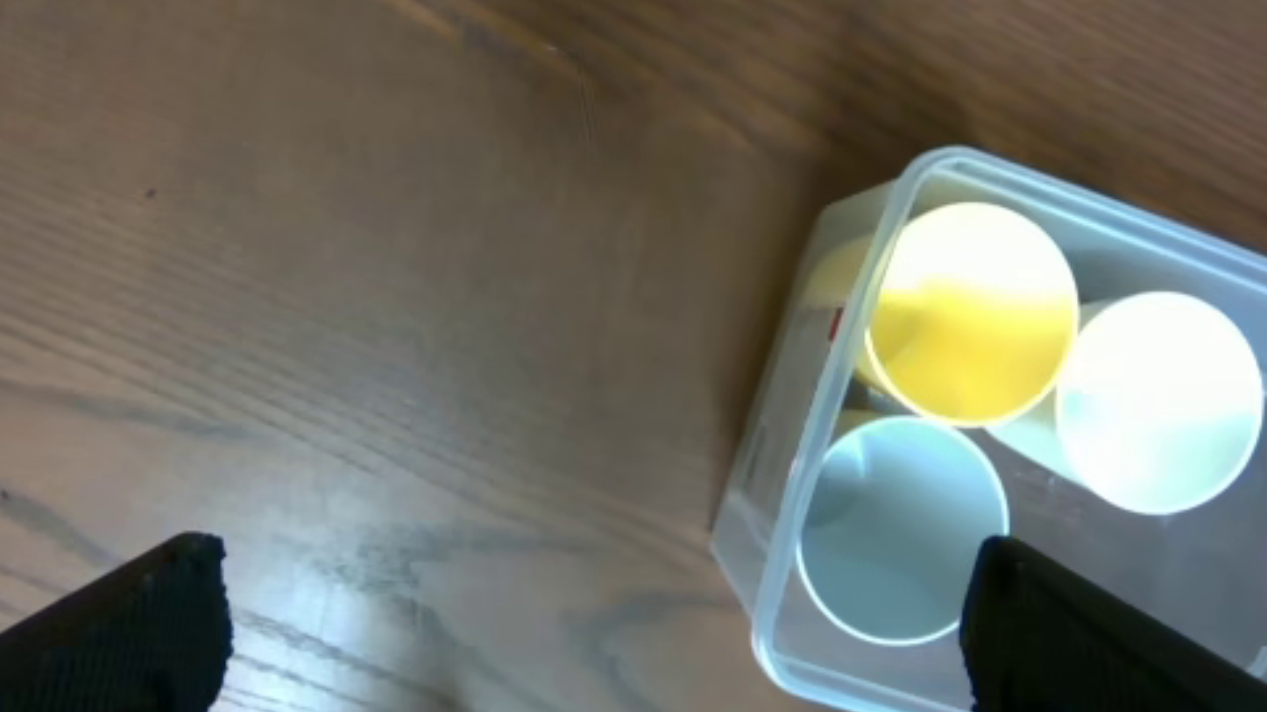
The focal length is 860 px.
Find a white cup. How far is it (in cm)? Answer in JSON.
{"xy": [1142, 432], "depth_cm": 29.0}
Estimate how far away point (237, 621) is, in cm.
34.2
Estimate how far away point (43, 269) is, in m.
0.33
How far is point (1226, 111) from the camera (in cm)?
39.7
